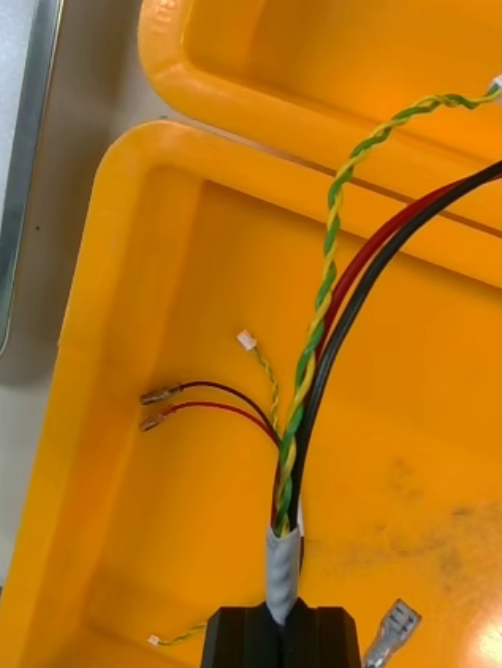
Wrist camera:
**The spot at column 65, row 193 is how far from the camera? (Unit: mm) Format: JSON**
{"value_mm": 293}

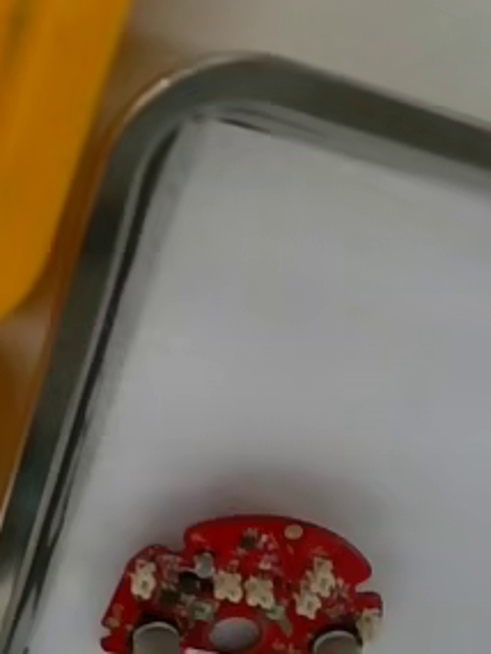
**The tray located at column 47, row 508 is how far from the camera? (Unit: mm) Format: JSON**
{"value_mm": 271}

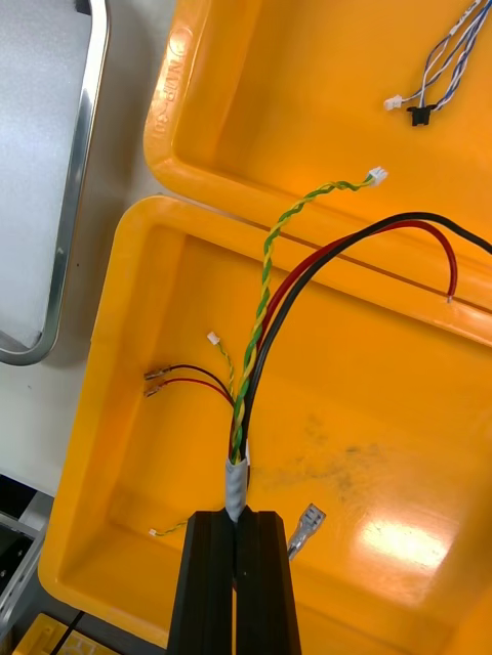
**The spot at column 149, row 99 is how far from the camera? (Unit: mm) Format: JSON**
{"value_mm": 256}

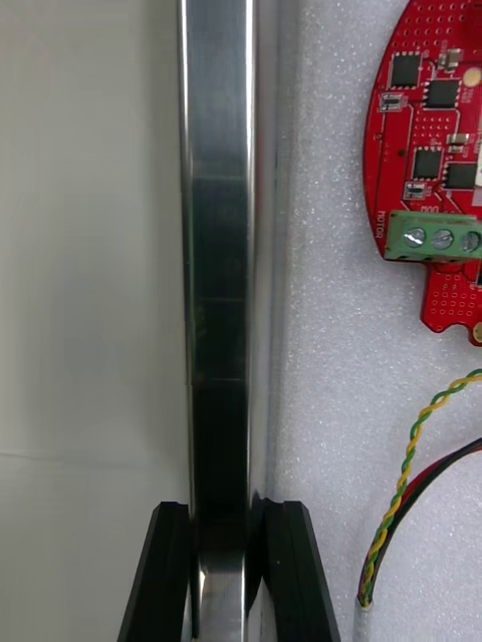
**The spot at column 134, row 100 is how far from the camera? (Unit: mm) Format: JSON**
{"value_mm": 89}

